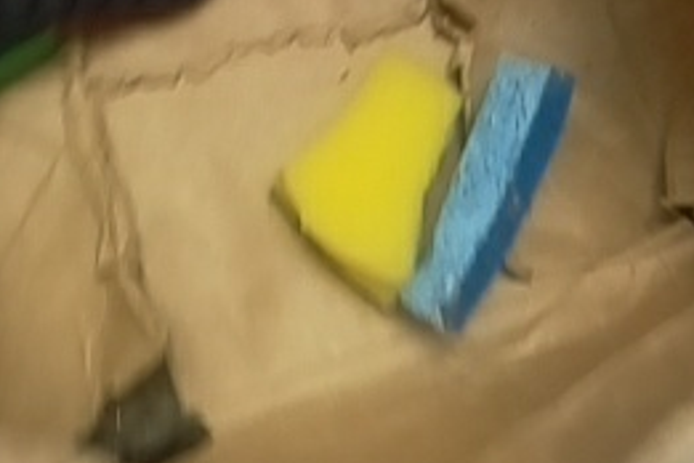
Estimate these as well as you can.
> To nest the blue sponge at (525, 105) onto the yellow sponge at (354, 190), which horizontal direction must the blue sponge at (525, 105) move as the camera sees it: right or left?
left
> Would a line sliding down from the top of the photo reach the blue sponge at (525, 105) before the yellow sponge at (354, 190)?
yes
> To guard the blue sponge at (525, 105) against a sideways collision with the yellow sponge at (354, 190), on which side of the blue sponge at (525, 105) should a bumper go, left or right?
left
